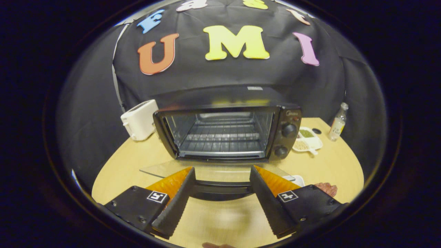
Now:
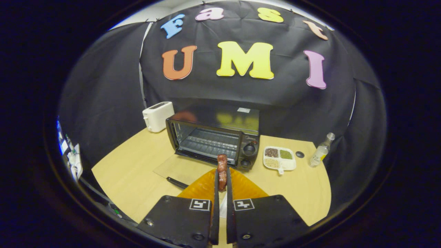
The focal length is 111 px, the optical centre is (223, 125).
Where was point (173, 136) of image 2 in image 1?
[169, 137]
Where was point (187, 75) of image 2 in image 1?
[170, 65]
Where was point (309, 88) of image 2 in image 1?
[305, 66]
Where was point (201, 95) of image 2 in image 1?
[190, 85]
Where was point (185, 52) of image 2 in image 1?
[165, 41]
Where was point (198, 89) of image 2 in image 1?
[185, 78]
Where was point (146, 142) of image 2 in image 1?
[135, 154]
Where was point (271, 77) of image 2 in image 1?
[267, 56]
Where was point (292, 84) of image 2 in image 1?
[289, 62]
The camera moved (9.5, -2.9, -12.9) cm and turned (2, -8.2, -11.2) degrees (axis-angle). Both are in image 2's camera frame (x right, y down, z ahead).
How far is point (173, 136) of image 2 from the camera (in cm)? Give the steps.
Same point in image 1: (169, 137)
Lens distortion: too large to triangulate
Estimated depth: about 40.6 cm
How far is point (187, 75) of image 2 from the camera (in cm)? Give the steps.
Same point in image 1: (170, 65)
Lens distortion: too large to triangulate
Estimated depth: about 67.1 cm
